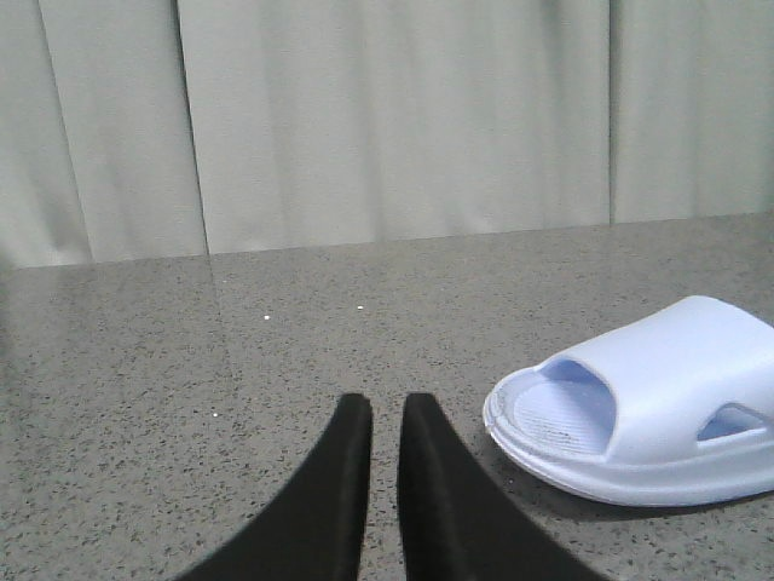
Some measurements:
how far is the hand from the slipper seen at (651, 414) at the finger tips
0.159 m
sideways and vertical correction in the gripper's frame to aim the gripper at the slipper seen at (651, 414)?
0.105 m to the right; 0.065 m down
